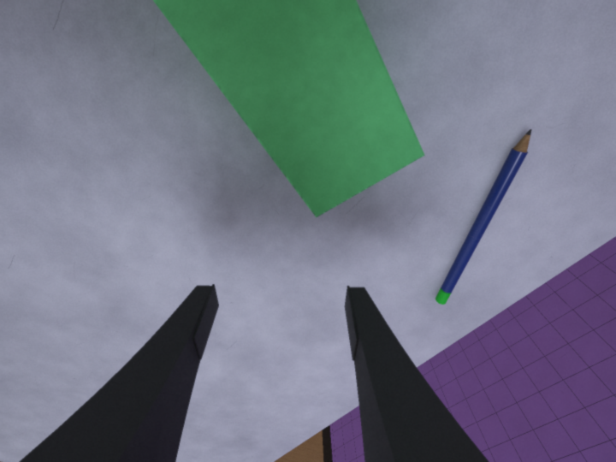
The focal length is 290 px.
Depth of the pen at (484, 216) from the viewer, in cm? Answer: Roughly 17.7 cm from the viewpoint.
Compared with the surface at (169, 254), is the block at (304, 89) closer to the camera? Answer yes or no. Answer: yes
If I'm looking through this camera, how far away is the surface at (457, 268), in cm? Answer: Maybe 19.9 cm.
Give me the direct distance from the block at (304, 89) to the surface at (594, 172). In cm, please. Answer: My estimate is 18.9 cm.
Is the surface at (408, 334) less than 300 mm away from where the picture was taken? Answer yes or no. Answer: yes
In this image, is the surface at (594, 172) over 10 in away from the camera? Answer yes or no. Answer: no
